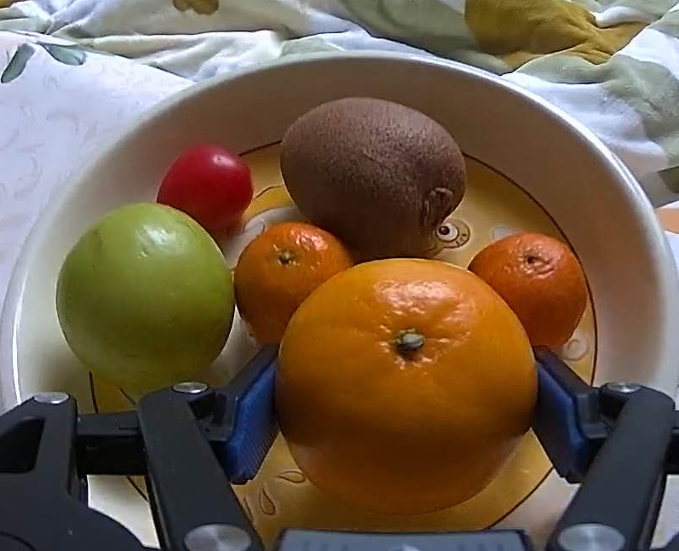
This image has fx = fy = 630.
The range from the camera to the spot at pixel <60, 404> is 0.09m.
Taking depth into account, the spot at pixel <647, 407> and the spot at pixel <140, 269> are 0.12m apart.
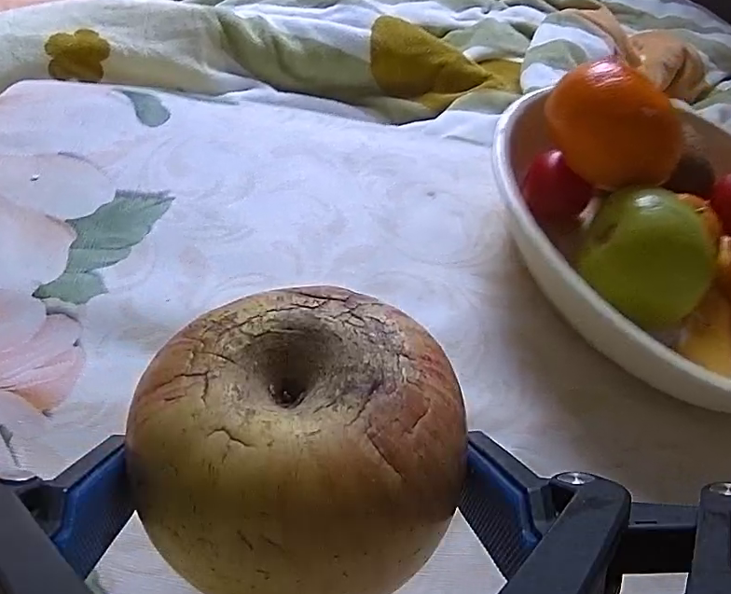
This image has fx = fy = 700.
The range from the camera to the spot at pixel <203, 345> is 0.12m.
Taking depth into account, the spot at pixel <53, 196> and the spot at pixel <46, 102> are 0.07m apart.
